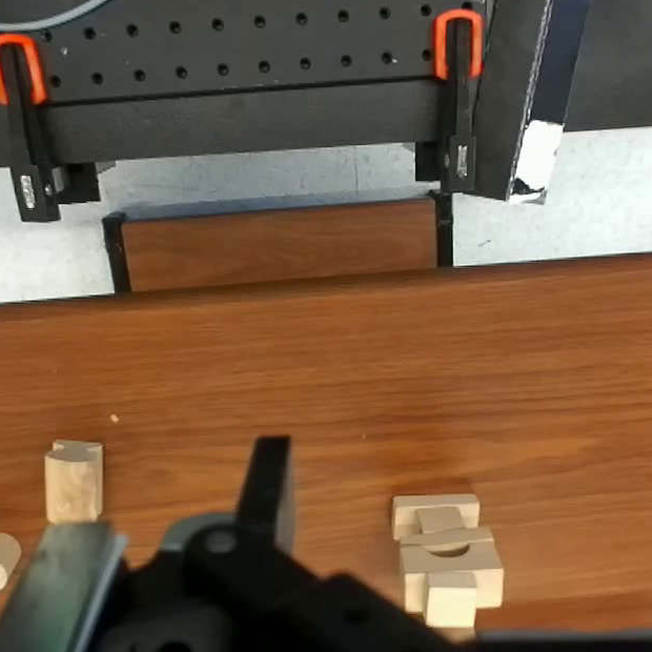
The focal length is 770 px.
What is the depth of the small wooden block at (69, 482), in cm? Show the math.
Physical size: about 3.6 cm
Edge pixels: (45, 482), (102, 482)
Size in pixels = 102 - 45 = 57 px
Depth = focal length * physical size / size in pixels = 770 * 3.6 / 57 = 48.6 cm
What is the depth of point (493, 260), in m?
1.262
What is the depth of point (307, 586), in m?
0.098
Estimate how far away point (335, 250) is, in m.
1.009
